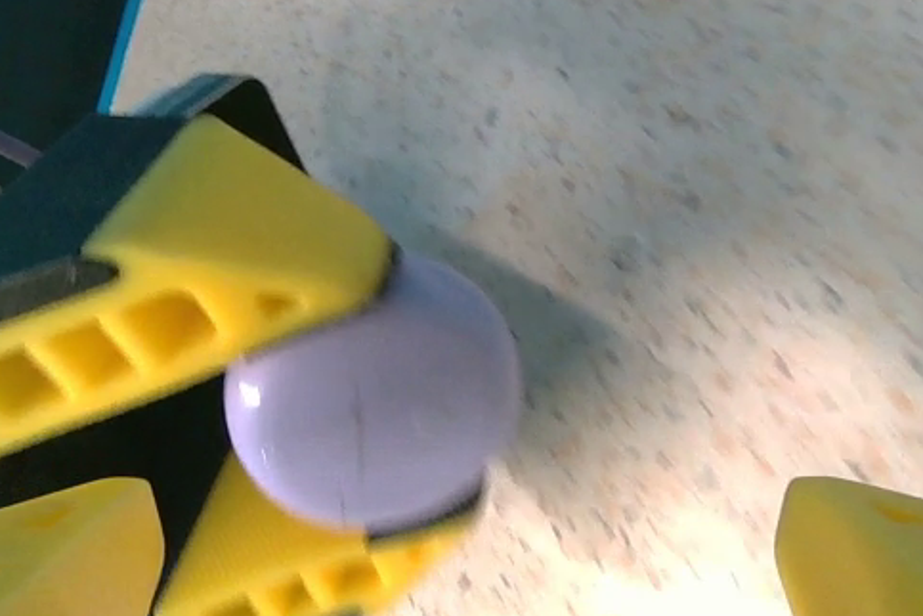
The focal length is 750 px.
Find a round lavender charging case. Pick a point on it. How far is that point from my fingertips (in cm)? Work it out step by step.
Where the fingertips would meet: at (466, 517), depth ≈ 9.3 cm
Round lavender charging case: at (377, 414), depth ≈ 11.3 cm
Ahead = object depth - fingertip depth = 11.3 - 9.3 = 2.0 cm
Right of the fingertips ≈ -1.3 cm
Down from the fingertips ≈ -0.8 cm
Distance = √(ahead² + right² + down²) = √(2.0² + (-1.3)² + (-0.8)²) = 2.5 cm
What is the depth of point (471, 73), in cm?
22.3
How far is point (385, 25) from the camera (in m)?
0.26
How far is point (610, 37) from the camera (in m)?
0.18
